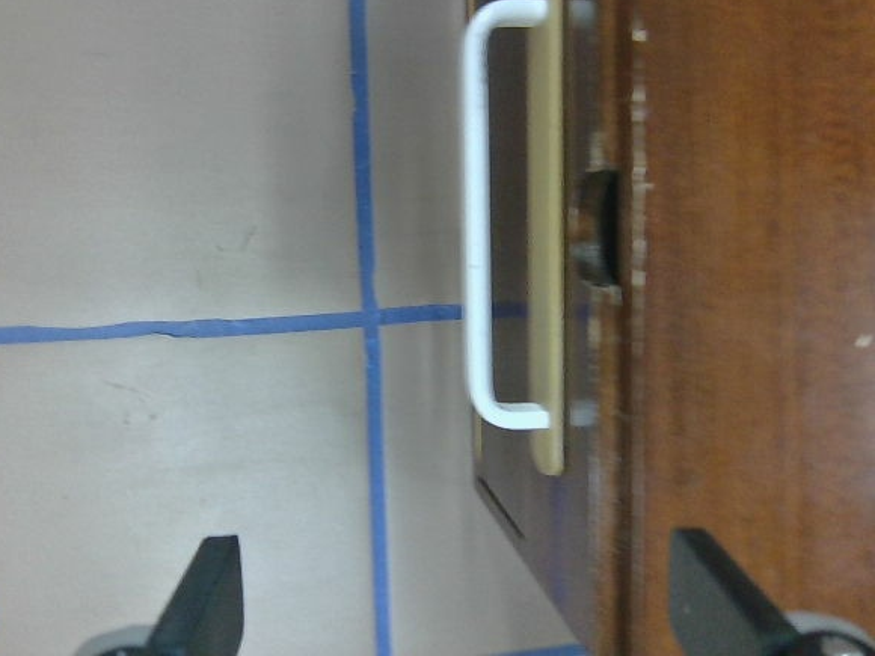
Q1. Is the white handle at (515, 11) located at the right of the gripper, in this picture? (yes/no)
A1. yes

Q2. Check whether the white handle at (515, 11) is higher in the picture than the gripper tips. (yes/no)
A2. yes

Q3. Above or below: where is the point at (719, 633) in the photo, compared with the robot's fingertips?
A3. below

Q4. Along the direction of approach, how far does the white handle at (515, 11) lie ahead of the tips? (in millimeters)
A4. 124 millimeters

